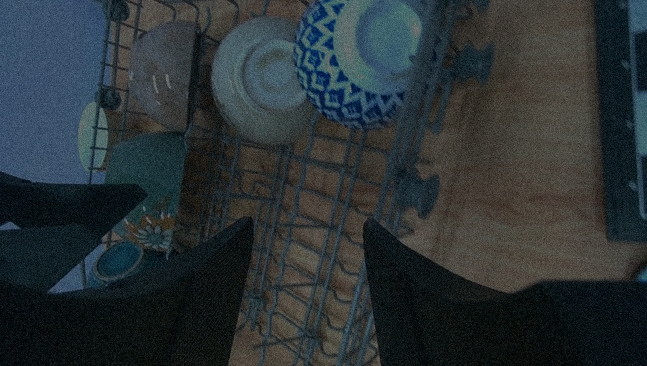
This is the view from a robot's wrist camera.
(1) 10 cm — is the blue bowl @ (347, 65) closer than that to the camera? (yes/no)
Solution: No
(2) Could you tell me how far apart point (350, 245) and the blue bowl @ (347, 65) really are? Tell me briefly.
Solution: Somewhere around 17.4 cm.
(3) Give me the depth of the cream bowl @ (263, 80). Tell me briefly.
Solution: Close to 25.9 cm.
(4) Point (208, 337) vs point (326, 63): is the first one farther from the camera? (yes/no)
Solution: No
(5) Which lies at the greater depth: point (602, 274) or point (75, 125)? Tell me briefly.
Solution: Point (75, 125), I'd say.
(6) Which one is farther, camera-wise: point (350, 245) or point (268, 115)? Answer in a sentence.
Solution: Point (350, 245) is the more distant one.
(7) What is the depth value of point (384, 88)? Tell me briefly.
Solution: 22.0 cm or so.
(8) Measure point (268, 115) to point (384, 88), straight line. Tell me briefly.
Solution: Just about 9.8 cm.
